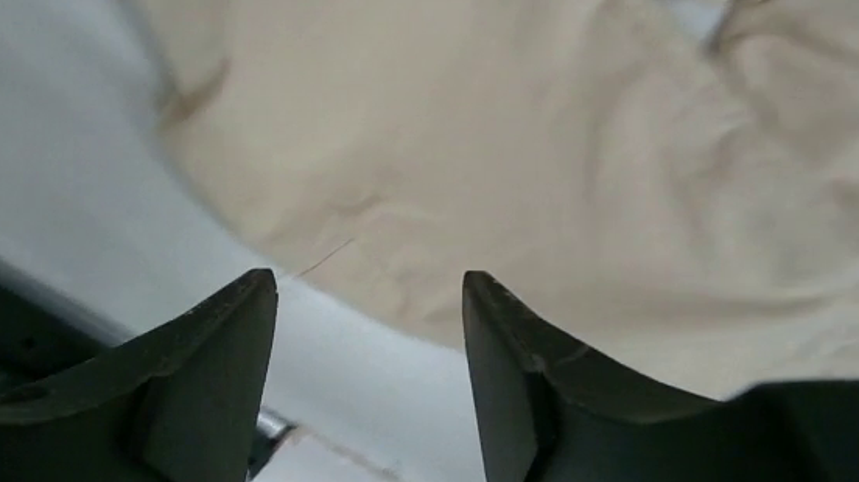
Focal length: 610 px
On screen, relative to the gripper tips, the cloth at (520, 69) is higher.
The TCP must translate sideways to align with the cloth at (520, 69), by 2.6 inches to the right.
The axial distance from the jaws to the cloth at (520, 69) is 6.7 inches.
